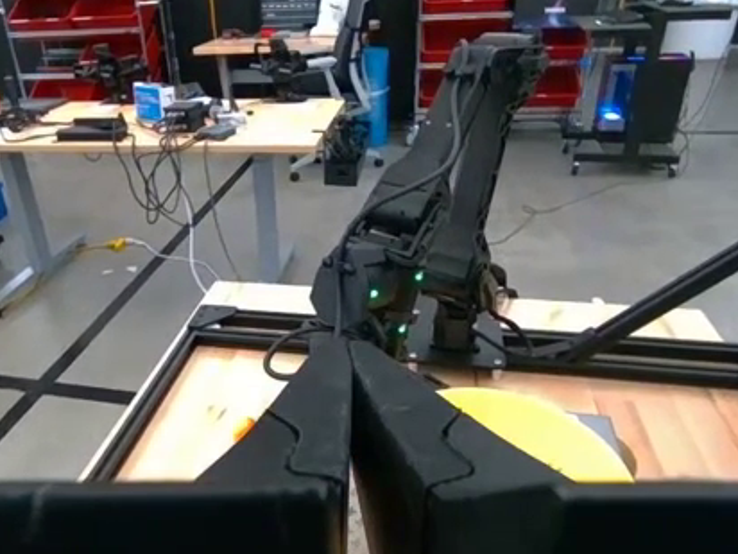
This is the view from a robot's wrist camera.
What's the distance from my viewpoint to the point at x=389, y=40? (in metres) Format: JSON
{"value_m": 4.439}
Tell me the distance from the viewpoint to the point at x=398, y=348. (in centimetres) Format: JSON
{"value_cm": 63.2}
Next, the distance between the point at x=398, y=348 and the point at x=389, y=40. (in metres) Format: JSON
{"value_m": 4.246}
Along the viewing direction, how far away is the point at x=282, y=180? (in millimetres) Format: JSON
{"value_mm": 3860}
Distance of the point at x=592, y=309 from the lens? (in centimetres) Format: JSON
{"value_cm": 91.5}
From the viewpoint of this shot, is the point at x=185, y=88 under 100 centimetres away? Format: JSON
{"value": false}
